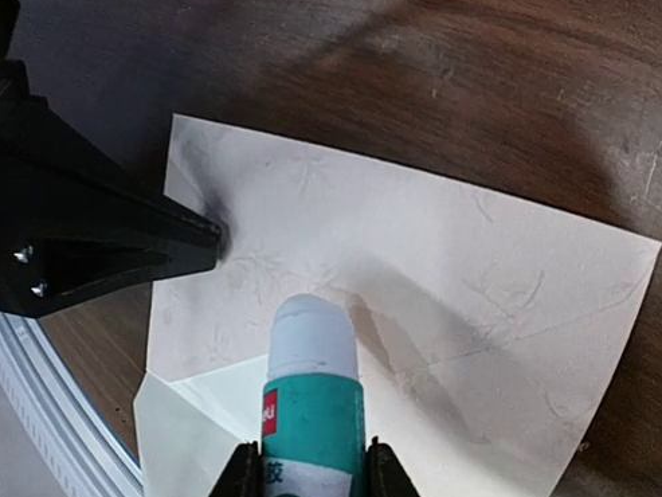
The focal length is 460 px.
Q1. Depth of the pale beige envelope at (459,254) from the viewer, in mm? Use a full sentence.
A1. The camera's distance to the pale beige envelope at (459,254) comes out to 111 millimeters.

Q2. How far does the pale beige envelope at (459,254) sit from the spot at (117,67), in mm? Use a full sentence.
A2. The real-world distance between the spot at (117,67) and the pale beige envelope at (459,254) is approximately 168 millimeters.

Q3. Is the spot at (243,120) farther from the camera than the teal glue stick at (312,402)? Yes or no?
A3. Yes

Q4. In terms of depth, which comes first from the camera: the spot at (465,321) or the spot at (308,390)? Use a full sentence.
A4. In the comparison between the spot at (465,321) and the spot at (308,390), the closer to the camera is the spot at (308,390).

